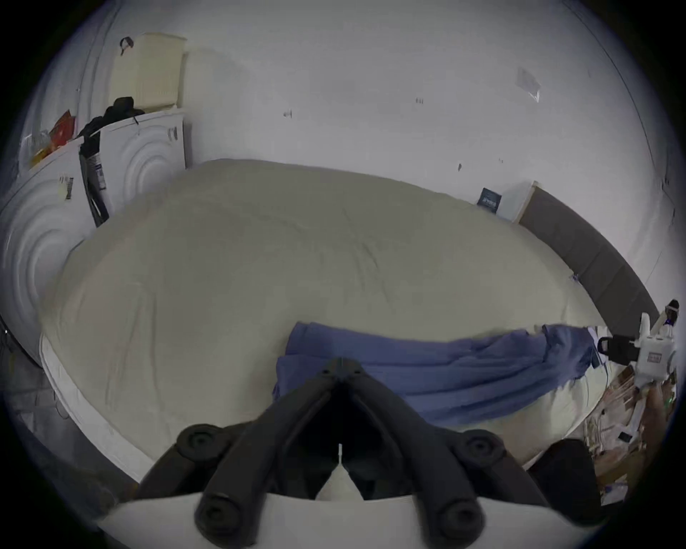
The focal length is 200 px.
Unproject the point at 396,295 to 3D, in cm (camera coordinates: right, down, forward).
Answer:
(8.5, 3.3, 31.8)

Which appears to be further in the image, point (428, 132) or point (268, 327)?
point (428, 132)

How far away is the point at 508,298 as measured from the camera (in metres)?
0.37

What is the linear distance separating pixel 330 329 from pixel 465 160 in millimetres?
1220

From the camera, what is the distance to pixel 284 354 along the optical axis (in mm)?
215

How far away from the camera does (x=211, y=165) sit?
794mm

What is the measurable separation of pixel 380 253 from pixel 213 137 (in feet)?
3.95

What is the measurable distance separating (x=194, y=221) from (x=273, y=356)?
39.0cm

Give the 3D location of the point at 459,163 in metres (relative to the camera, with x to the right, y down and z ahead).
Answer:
(0.666, -0.646, 0.926)

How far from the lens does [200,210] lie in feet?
1.40

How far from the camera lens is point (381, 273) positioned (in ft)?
1.16

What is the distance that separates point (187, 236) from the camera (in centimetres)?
34.1

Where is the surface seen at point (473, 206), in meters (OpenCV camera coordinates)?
(0.762, -0.403, 0.982)

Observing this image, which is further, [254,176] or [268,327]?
[254,176]

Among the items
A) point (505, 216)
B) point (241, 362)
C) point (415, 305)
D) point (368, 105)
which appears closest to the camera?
point (241, 362)

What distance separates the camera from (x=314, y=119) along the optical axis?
0.82 m

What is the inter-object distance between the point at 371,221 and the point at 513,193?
1260mm

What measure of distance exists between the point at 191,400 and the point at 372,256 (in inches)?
14.43

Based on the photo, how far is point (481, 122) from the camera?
2.426ft

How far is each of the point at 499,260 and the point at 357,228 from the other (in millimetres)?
455

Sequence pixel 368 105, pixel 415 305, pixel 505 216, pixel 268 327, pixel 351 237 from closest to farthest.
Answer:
pixel 268 327, pixel 415 305, pixel 351 237, pixel 368 105, pixel 505 216

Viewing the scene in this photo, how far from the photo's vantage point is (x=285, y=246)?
365mm

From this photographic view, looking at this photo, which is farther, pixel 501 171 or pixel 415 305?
pixel 501 171
